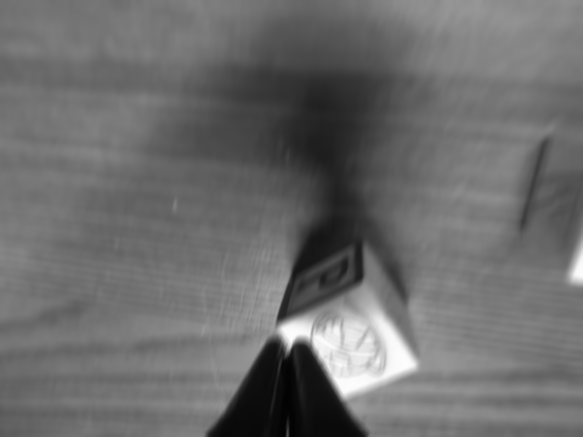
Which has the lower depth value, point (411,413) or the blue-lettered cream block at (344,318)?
The blue-lettered cream block at (344,318)
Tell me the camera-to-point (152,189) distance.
13.4cm
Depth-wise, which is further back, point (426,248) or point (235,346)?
Point (235,346)
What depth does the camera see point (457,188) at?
12.0cm
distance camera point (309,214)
13.0cm
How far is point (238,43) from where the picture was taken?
11.5cm
